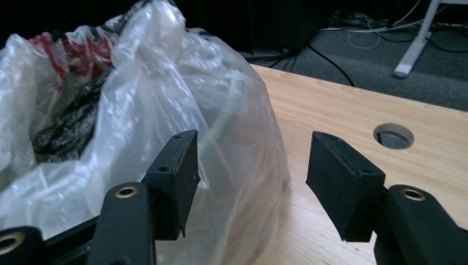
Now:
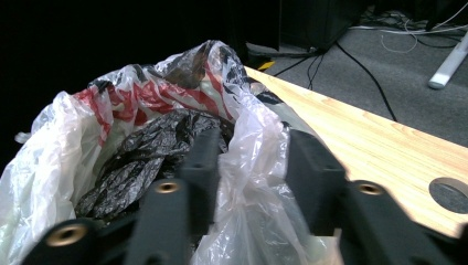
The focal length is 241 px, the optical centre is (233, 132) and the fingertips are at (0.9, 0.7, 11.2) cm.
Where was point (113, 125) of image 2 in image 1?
[69, 75]
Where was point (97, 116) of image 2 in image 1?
[52, 60]
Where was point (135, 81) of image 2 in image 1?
[88, 35]
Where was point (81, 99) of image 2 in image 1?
[34, 44]
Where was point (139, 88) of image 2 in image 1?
[94, 45]
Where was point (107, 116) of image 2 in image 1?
[63, 64]
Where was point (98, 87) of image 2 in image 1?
[52, 36]
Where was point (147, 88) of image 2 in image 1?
[102, 46]
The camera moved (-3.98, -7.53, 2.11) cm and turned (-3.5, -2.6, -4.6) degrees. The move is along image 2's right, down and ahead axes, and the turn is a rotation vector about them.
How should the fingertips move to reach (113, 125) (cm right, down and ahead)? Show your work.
In image 1: (69, 75)
Lens distortion: small
Corrected for the turn = (69, 75) rotated by (3.5, 2.6, 4.6) degrees = (87, 49)
Shift in y = 49 − 125 = -76 px
Pixels from centre = 49 − 132 = -83 px
Depth = (focal length × move down − pixels from centre × move ahead) ÷ shift = (241 × (-7.53) − (-83) × 2.11) ÷ (-76) = (-1814.73 − (-175.13)) ÷ (-76) = -1639.6 ÷ (-76) = 21.6 cm
Right of the camera = (x − centre x) × depth ÷ focal length = (113 − 233) × 21.6 ÷ 241 = -10.8 cm
Down from the camera = (y − centre y) × depth ÷ focal length = (125 − 132) × 21.6 ÷ 241 = -0.6 cm
Offset = (right, down, depth) − fingertips = (-10.8, -0.6, 21.6) − (0.9, 0.7, 11.2) = (-11.7, -1.3, 10.4) cm
Would closing now pinch that exact spot? no
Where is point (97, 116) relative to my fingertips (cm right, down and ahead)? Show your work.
In image 1: (52, 60)
Lens distortion: small
Corrected for the turn = (52, 60) rotated by (3.5, 2.6, 4.6) degrees = (72, 32)
Shift in y = 32 − 116 = -84 px
Pixels from centre = 32 − 132 = -100 px
Depth = (focal length × move down − pixels from centre × move ahead) ÷ shift = (241 × (-7.53) − (-100) × 2.11) ÷ (-84) = (-1814.73 − (-211)) ÷ (-84) = -1603.73 ÷ (-84) = 19.1 cm
Right of the camera = (x − centre x) × depth ÷ focal length = (97 − 233) × 19.1 ÷ 241 = -10.8 cm
Down from the camera = (y − centre y) × depth ÷ focal length = (116 − 132) × 19.1 ÷ 241 = -1.3 cm
Offset = (right, down, depth) − fingertips = (-10.8, -1.3, 19.1) − (0.9, 0.7, 11.2) = (-11.7, -2.0, 7.9) cm
Would closing now pinch that exact spot? no
